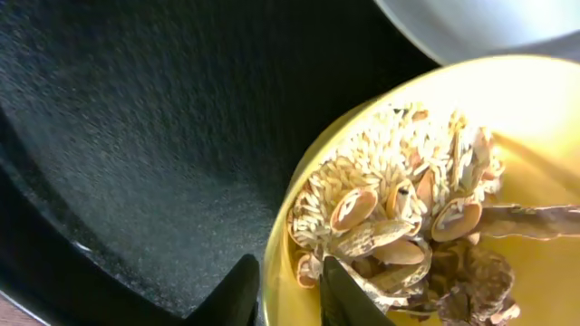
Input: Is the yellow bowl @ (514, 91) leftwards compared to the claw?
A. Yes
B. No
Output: B
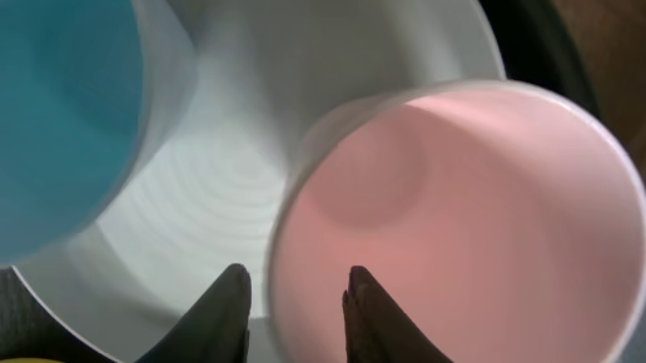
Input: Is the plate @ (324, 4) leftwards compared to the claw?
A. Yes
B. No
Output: B
